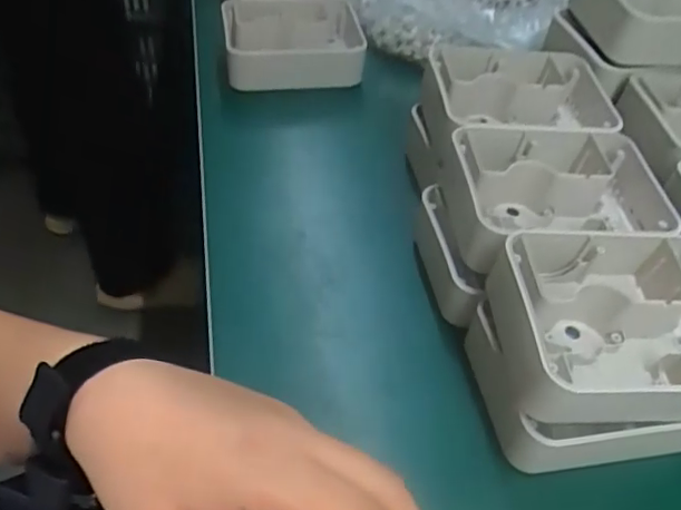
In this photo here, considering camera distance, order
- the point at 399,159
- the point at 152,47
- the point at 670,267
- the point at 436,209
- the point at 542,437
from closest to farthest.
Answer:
1. the point at 542,437
2. the point at 670,267
3. the point at 436,209
4. the point at 399,159
5. the point at 152,47

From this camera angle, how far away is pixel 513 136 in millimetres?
418

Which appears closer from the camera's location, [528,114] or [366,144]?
[528,114]

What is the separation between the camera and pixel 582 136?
41.9 cm

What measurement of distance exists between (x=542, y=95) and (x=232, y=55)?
0.848ft

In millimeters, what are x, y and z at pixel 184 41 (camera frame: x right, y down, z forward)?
(-296, -404, 1162)

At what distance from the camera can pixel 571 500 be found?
35.1cm

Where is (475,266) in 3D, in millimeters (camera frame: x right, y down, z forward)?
(81, 7, 377)

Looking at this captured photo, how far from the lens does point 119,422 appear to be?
0.819ft

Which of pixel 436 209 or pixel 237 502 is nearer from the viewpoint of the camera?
pixel 237 502

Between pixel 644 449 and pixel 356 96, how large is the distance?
1.276 ft

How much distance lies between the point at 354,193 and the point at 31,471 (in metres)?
0.295

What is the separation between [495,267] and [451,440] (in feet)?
0.348

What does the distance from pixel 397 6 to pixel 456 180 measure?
258mm

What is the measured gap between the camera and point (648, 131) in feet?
1.481

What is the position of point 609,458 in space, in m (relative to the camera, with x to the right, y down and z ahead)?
(0.148, 0.112, 0.348)

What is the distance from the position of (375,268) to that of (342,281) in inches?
1.07

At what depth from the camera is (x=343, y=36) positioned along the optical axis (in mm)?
593

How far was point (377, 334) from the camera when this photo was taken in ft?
1.362

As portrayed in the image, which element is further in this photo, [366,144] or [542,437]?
[366,144]

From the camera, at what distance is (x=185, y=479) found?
9.18 inches

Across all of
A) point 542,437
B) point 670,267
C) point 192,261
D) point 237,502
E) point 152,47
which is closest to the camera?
point 237,502

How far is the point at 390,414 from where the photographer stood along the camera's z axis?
1.251 ft
